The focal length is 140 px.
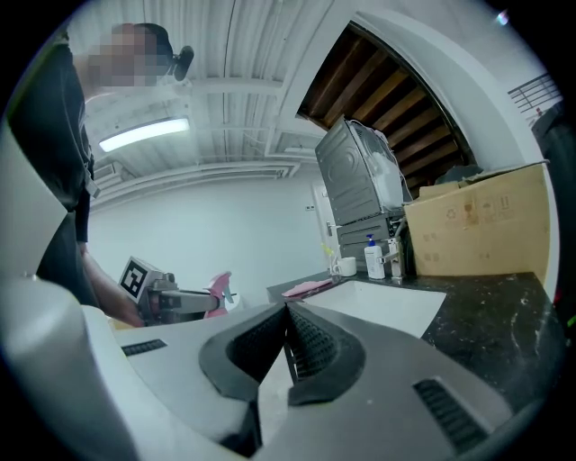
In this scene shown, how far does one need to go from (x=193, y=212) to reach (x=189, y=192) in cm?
41.9

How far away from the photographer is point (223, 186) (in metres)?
2.349

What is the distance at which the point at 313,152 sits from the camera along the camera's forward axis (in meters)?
2.127

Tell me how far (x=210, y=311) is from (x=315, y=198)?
2904 mm

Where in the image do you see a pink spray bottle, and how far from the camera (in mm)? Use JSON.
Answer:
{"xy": [220, 289], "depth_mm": 237}

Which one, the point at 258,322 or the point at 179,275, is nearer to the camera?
the point at 258,322

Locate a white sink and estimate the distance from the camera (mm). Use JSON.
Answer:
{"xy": [386, 306], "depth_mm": 429}

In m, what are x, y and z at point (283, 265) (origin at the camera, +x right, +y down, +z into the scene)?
(-0.074, 0.572, 2.498)

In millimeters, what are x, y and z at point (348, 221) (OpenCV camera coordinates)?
(503, -104, 1065)

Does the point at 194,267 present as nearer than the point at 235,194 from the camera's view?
Yes

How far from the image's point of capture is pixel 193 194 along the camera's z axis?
7.107 ft

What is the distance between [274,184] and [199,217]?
5.119ft

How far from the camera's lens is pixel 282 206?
8.670 feet

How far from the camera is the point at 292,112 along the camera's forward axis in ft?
4.432

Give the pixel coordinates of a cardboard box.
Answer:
[477,221]

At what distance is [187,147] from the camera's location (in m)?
1.651

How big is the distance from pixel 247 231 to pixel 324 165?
172.3 centimetres

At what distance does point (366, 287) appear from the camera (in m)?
0.544

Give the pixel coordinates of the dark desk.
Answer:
(496, 306)

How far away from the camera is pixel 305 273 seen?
2.600m
